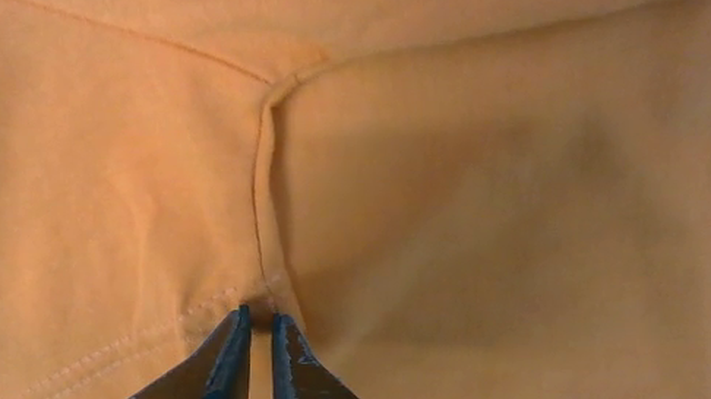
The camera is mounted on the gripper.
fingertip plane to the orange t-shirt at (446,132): 0.9 in
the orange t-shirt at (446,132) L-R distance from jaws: 1.7 in right
